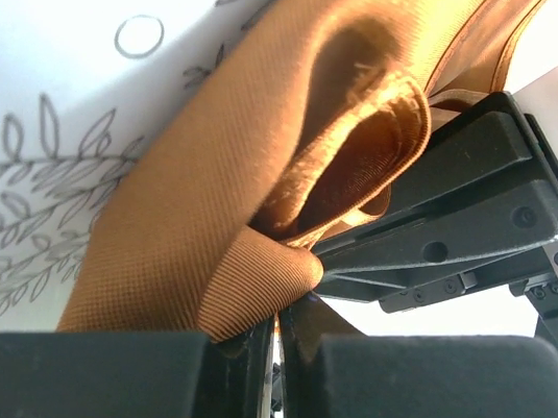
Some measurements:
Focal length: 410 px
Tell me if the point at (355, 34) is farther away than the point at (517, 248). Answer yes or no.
No
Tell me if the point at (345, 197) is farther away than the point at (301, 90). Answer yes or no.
Yes
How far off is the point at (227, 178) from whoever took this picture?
64 millimetres
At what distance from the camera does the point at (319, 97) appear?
75 millimetres
